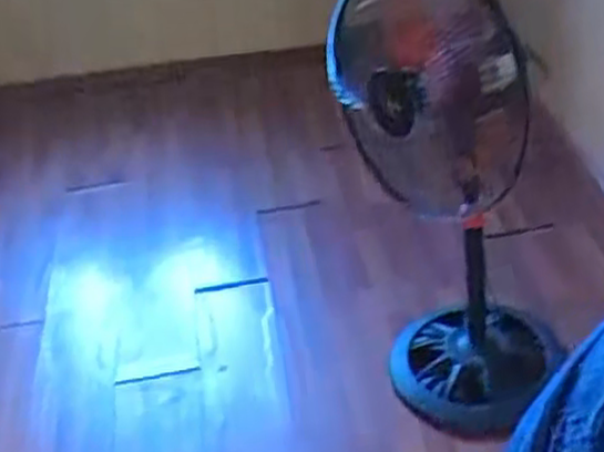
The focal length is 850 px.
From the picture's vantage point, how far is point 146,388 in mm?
1898

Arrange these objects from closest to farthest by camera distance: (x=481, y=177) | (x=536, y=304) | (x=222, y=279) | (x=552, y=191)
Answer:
(x=481, y=177)
(x=552, y=191)
(x=536, y=304)
(x=222, y=279)

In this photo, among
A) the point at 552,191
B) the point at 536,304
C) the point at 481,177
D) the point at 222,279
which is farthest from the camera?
the point at 222,279

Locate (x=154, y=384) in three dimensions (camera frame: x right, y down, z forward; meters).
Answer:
(-0.332, 0.358, 1.909)

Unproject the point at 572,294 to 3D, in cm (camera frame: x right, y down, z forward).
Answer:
(60.2, 15.2, 187.7)

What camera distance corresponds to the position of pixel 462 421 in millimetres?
1805

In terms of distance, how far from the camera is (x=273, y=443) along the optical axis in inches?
78.94

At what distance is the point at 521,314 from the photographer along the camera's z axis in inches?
73.33

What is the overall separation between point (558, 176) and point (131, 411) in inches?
40.51

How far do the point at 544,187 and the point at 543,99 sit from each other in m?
0.21

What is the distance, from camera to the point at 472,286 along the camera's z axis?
182.0 cm

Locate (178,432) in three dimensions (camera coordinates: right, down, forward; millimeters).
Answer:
(-277, 465, 1901)

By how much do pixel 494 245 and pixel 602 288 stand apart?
318 mm

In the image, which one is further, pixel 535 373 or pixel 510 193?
pixel 535 373

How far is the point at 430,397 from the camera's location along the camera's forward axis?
1756 millimetres

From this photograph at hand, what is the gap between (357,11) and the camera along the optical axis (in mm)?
1482

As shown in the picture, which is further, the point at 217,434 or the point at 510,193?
the point at 217,434

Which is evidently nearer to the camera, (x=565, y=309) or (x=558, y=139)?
(x=558, y=139)

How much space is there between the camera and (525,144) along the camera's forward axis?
1494 mm

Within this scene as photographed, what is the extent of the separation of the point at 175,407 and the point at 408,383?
532mm

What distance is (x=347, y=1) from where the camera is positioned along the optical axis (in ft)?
4.63

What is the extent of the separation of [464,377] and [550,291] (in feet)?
0.92

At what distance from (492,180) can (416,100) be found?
27.6cm
